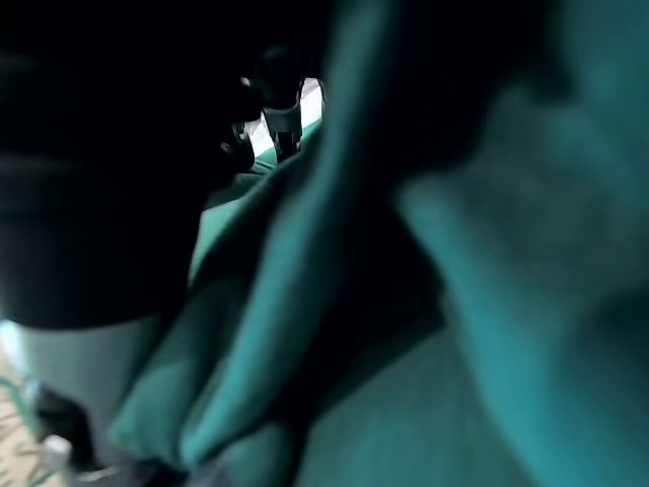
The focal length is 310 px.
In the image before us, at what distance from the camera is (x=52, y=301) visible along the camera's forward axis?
91 mm

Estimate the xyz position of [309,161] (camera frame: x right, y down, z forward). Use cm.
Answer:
(-0.1, -2.0, 6.4)

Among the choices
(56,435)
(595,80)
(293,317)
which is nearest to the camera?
(595,80)

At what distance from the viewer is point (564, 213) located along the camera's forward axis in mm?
55

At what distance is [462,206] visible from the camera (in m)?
0.062

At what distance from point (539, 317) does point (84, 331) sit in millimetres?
116

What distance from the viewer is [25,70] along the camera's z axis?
0.066 m

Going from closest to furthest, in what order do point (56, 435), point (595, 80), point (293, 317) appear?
point (595, 80), point (293, 317), point (56, 435)

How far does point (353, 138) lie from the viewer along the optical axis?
0.061 meters

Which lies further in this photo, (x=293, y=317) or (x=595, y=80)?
(x=293, y=317)

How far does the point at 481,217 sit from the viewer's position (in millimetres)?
61

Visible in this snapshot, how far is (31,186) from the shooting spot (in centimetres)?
7.7

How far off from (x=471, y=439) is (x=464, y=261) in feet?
0.172

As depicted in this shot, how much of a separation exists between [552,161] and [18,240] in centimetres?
13.0

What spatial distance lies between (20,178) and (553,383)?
12.7 centimetres

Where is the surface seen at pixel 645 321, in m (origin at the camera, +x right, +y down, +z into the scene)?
(0.050, 0.010, 0.045)

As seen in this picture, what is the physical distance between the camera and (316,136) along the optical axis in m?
0.064

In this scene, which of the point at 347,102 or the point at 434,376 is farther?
the point at 434,376

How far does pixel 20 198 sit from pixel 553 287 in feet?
0.399

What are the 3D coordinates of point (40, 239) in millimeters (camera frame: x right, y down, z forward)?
(-76, -4, 84)

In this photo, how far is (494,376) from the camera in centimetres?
6.6

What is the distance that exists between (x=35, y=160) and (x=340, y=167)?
76mm
